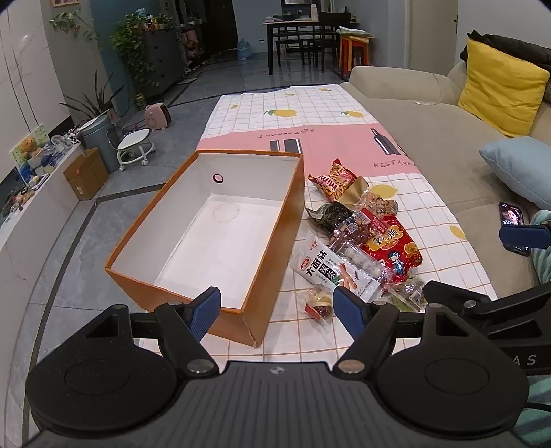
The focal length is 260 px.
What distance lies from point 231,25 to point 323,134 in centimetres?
474.1

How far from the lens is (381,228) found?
1.172ft

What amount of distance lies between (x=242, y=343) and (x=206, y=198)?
28.1 centimetres

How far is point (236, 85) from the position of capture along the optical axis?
2450 mm

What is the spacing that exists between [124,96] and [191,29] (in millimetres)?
2565

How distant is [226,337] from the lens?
0.315 m

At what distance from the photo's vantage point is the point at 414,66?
1.849 m

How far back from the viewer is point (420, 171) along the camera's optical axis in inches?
19.71

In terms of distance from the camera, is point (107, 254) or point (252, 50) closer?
point (107, 254)

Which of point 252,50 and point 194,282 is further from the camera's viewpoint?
point 252,50

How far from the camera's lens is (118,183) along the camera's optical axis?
130.0 cm

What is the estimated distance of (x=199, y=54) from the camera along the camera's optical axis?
3684 millimetres

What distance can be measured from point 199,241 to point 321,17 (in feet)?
9.905

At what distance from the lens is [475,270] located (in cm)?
32.1

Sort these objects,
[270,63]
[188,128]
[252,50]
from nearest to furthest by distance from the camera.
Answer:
[188,128]
[270,63]
[252,50]

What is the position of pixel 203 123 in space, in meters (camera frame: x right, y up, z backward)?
(-0.540, 0.797, -1.700)

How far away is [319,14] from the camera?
2.082 metres

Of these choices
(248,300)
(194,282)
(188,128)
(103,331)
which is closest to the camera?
(103,331)

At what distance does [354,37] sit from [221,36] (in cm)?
314.5

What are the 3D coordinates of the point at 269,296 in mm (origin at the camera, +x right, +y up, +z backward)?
(-10, -76, -305)

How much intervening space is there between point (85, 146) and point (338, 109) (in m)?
1.543

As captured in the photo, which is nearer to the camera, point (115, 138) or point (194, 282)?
point (194, 282)

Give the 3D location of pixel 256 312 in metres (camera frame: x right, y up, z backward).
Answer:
(-0.023, -0.084, -0.270)
